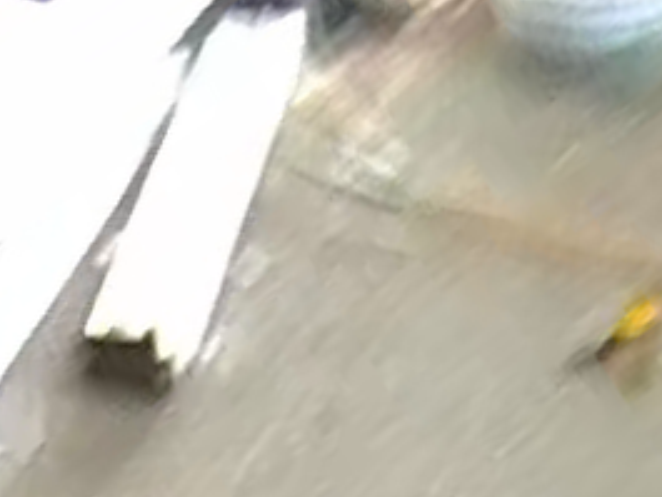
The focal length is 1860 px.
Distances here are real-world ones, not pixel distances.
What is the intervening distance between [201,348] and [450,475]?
14.3cm

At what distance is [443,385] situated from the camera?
851 millimetres

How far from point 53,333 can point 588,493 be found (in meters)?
0.270

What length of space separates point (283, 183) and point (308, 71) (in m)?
0.093

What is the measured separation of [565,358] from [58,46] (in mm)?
369

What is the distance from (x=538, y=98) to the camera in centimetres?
103.1

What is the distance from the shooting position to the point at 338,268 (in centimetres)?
92.2

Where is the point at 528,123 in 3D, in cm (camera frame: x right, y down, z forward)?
(10.5, -6.7, 101.3)

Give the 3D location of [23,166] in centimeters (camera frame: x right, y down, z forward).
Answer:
(-16.4, -4.4, 98.8)

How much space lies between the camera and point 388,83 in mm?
1048

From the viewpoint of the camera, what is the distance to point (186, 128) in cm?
100.5

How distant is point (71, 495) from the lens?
0.810 m

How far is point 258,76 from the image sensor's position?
3.417 ft

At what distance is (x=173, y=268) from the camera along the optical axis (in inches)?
35.96

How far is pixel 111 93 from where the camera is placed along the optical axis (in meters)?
1.044

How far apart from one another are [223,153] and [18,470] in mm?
239

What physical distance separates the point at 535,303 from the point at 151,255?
0.190 metres

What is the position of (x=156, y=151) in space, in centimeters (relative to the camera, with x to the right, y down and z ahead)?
(-9.3, -5.2, 98.6)
